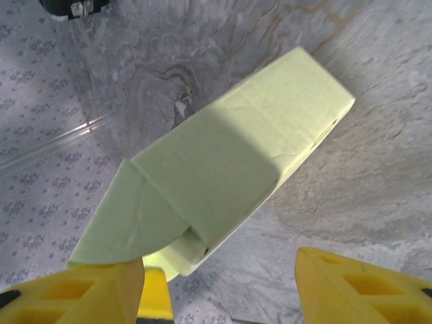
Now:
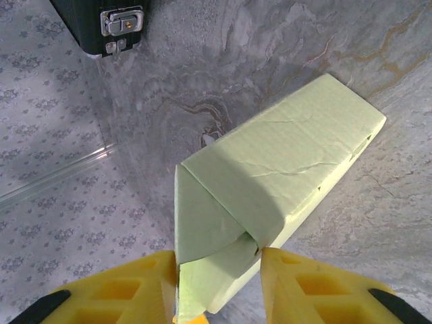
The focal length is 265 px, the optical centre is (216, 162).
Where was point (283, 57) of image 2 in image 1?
[240, 13]
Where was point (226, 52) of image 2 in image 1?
[189, 12]
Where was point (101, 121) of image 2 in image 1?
[82, 95]
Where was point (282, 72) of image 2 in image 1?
[241, 30]
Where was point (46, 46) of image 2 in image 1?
[15, 13]
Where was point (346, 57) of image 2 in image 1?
[295, 10]
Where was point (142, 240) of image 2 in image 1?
hidden
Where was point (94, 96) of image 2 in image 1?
[72, 69]
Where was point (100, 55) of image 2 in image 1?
[66, 17]
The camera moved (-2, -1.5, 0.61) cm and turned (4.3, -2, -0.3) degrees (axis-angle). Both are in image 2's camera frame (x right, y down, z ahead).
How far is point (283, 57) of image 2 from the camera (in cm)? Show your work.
Same point in image 1: (240, 13)
Lens distortion: small
Corrected for the turn = (240, 13) rotated by (-4.3, 2, 0.3) degrees = (249, 38)
Shift in x = 249 - 283 = -34 px
Pixels from centre = 249 - 216 = 33 px
Depth = (focal length × move right - pixels from centre × move ahead) / shift = (265 × (-2) - 33 × 0.61) / (-34) = (-530 - 20.13) / (-34) = -550.13 / (-34) = 16.2 cm
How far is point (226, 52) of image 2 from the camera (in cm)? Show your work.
Same point in image 1: (189, 12)
Lens distortion: small
Corrected for the turn = (189, 12) rotated by (-4.3, 2, 0.3) degrees = (200, 38)
Shift in x = 200 - 226 = -26 px
Pixels from centre = 200 - 216 = -16 px
Depth = (focal length × move right - pixels from centre × move ahead) / shift = (265 × (-2) - (-16) × 0.61) / (-26) = (-530 - (-9.76)) / (-26) = -520.24 / (-26) = 20.0 cm
